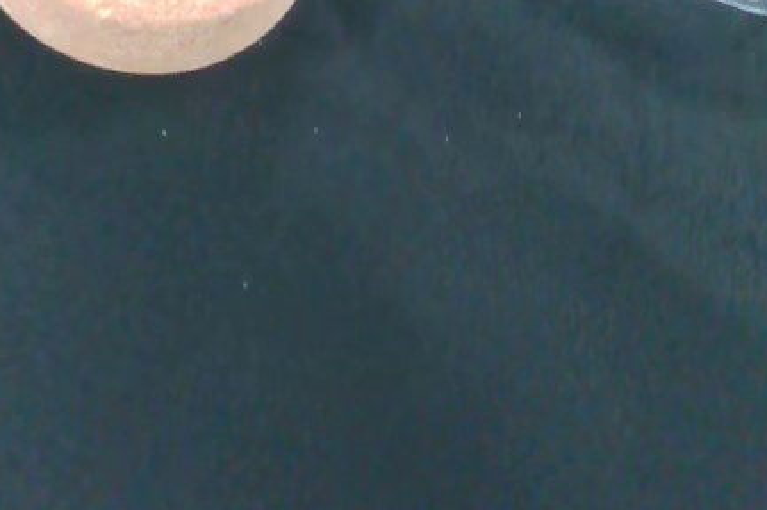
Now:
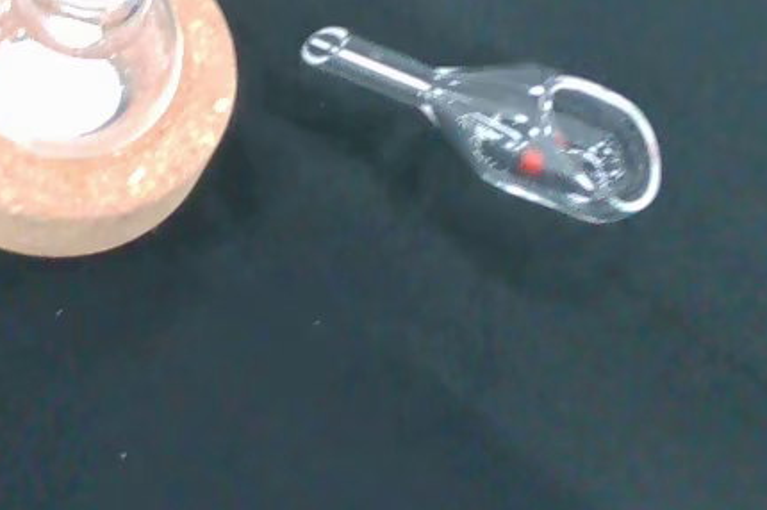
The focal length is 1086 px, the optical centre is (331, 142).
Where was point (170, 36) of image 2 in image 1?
out of view
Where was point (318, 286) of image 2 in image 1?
[445, 98]
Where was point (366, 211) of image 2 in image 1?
[496, 13]
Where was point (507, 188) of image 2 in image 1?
out of view
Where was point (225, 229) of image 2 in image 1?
[338, 38]
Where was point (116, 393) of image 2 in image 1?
[230, 218]
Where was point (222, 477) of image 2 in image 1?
[350, 305]
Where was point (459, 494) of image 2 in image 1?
[614, 320]
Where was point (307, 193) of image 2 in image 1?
out of view
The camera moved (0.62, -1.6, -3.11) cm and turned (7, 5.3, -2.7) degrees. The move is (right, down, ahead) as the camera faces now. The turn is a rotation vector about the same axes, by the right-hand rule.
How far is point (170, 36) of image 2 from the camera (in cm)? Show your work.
Match in image 1: out of view, so can't triangulate
Depth ≈ 25.1 cm
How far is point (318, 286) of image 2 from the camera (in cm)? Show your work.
Match in image 1: (445, 98)
Lens distortion: small
Without the rotation = (445, 98) rotated by (-7, -5.3, 2.7) degrees = (343, 234)
Shift in y = 234 - 286 = -52 px
Pixels from centre = 234 - 142 = 92 px
Depth = (focal length * move down - pixels from centre * move ahead) / shift = (1086 * (-1.6) - 92 * (-3.11)) / (-52) = (-1737.6 - (-286.12)) / (-52) = -1451.48 / (-52) = 27.9 cm
